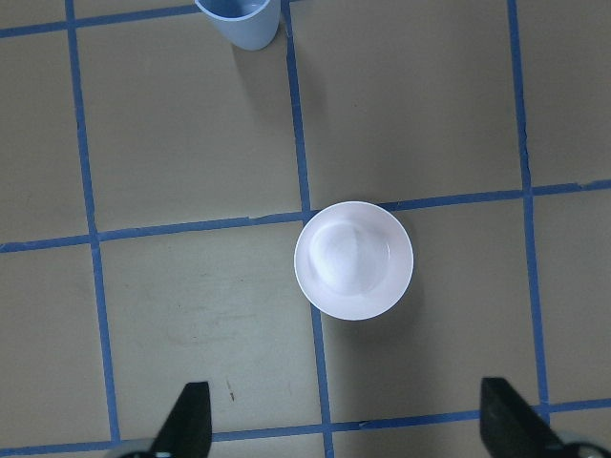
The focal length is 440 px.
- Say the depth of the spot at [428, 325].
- 0.488 metres.
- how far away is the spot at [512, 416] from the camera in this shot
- 0.123 metres.
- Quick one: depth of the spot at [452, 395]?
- 0.489 metres.
